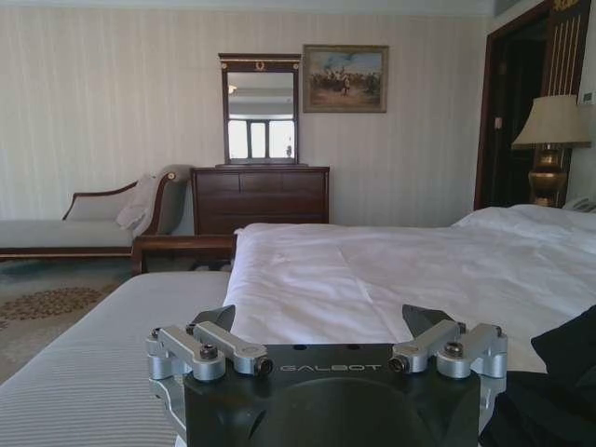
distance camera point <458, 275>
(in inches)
37
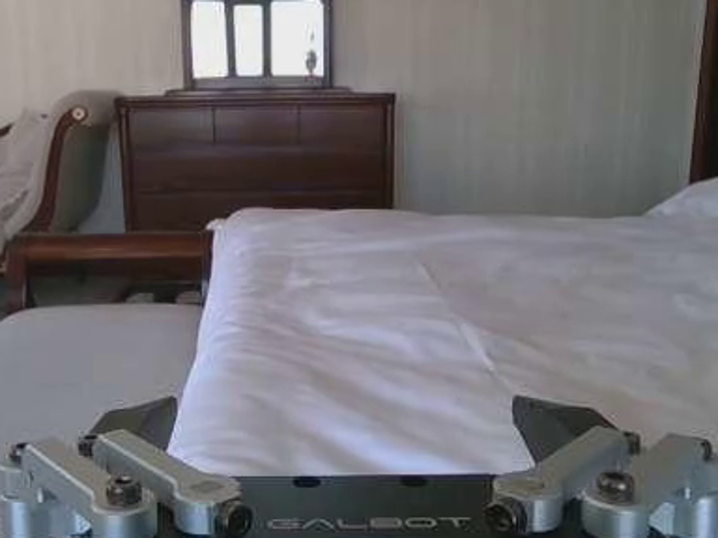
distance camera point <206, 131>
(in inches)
119
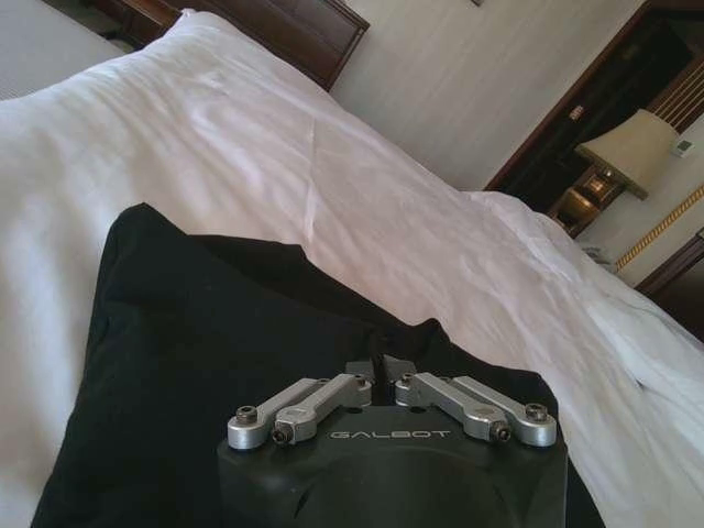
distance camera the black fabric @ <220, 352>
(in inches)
10
